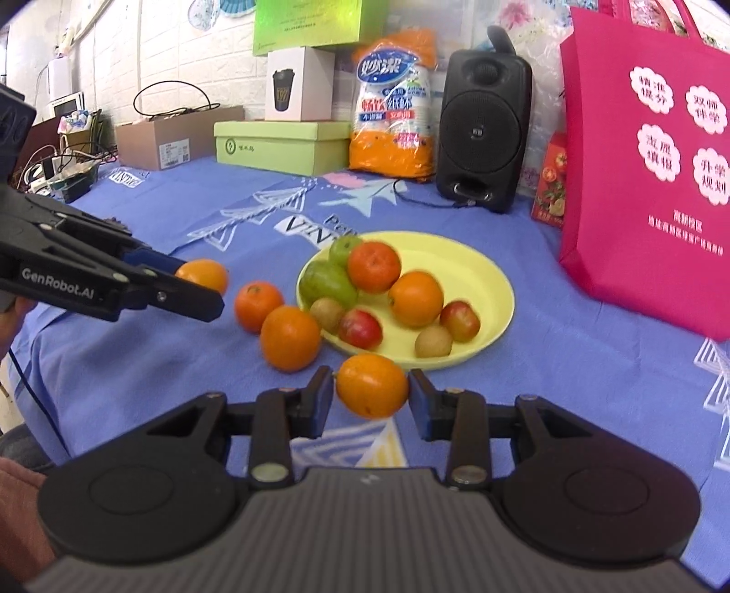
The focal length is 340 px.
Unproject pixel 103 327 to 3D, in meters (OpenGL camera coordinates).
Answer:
(-0.238, -0.031, -0.236)

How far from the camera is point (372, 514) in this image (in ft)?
0.14

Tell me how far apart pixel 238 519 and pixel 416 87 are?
59.3 centimetres

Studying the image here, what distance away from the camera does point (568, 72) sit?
34.1 cm

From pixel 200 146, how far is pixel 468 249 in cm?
70.6

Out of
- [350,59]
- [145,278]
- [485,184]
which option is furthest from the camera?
[350,59]

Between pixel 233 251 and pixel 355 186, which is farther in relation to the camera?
pixel 355 186

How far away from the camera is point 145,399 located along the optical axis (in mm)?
186

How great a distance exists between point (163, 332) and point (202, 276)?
101 mm

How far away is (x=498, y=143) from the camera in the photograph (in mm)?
407

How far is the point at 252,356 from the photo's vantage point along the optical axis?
0.755ft

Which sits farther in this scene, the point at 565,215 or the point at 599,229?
the point at 565,215

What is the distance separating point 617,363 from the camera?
0.23m

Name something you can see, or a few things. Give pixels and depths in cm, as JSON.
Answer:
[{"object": "yellow plate", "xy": [493, 274], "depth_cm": 30.4}]

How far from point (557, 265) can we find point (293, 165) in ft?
1.48

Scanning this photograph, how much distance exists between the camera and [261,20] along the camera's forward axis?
52.4 centimetres

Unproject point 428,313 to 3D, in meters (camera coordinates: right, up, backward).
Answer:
(0.043, -0.015, -0.240)

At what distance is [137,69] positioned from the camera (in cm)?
90.9
